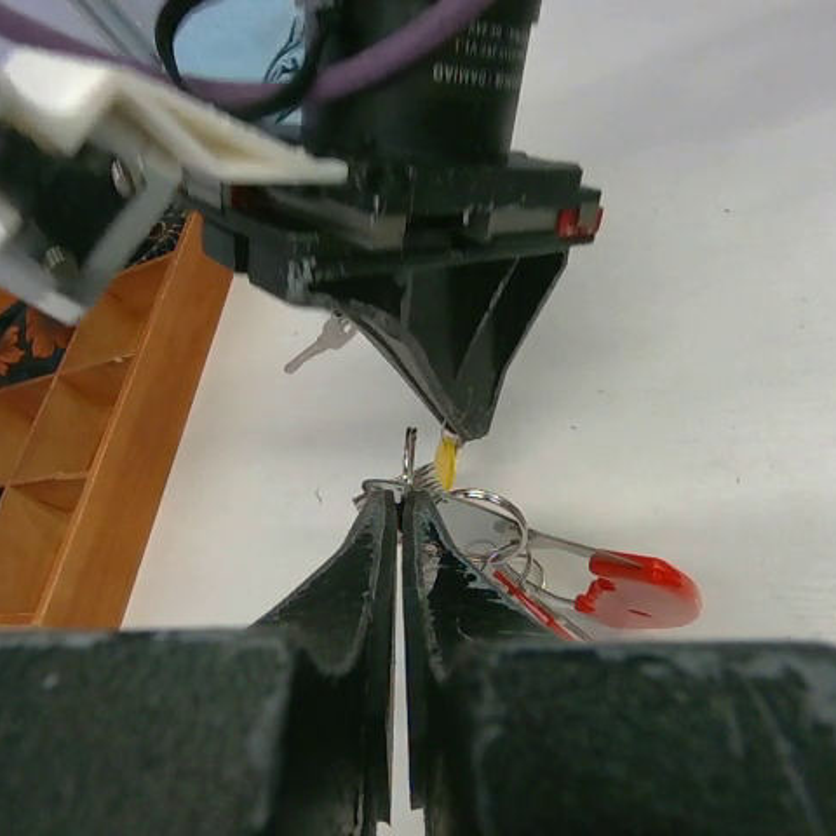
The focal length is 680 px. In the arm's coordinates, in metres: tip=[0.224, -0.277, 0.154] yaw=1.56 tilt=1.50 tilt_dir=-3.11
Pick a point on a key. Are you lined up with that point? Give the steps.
Key: at (337, 340)
Spot straight below the gripper: (601, 656)
Offset right in the picture ≈ -0.125 m
Offset up in the picture ≈ 0.204 m
Picture right, in the arm's axes = (cos(yaw), sin(yaw)) = (cos(1.56), sin(1.56)) = (0.011, 1.000)
Picture up, in the arm's axes = (-sin(yaw), cos(yaw)) = (-1.000, 0.011)
Move = offset right × picture right + offset up × picture up = -0.125 × (0.011, 1.000) + 0.204 × (-1.000, 0.011) = (-0.205, -0.123) m
New position = tip + move = (0.224, -0.277) + (-0.205, -0.123) = (0.019, -0.400) m
Distance to move = √((-0.205)² + (-0.123)²) = 0.239 m
Lined up (within 0.02 m)? 0.239 ≥ 0.02, so no
